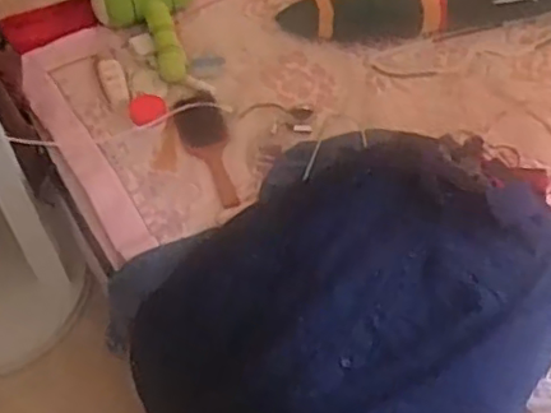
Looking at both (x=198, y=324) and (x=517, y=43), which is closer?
(x=198, y=324)

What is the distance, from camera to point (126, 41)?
51.42 inches

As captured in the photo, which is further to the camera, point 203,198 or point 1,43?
point 1,43

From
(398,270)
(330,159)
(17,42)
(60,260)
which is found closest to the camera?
(398,270)

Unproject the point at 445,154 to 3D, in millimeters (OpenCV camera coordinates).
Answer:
(259, -79, 1120)

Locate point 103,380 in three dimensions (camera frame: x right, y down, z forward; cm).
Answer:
(-34.1, 34.6, 146.2)

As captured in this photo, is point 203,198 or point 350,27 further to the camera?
point 350,27

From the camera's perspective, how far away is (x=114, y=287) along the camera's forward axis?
3.631 feet

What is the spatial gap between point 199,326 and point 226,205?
22.3cm

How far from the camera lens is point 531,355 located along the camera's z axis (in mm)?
922

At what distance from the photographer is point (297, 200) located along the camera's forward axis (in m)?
1.074

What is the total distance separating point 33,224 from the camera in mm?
1348

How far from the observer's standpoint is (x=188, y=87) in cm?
127.3

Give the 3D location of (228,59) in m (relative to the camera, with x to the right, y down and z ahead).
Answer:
(-0.083, -0.264, 1.307)

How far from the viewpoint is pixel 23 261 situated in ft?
4.513

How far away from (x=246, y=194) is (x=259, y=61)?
27.4 centimetres

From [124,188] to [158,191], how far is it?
5.5 centimetres

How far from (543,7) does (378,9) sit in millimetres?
312

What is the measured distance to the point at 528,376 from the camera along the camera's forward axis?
3.008 feet

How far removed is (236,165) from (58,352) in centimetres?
58.5

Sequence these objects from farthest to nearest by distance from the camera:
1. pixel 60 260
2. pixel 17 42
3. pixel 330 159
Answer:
pixel 60 260 > pixel 17 42 > pixel 330 159

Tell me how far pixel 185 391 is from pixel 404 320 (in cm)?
32.0

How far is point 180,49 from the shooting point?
51.56 inches
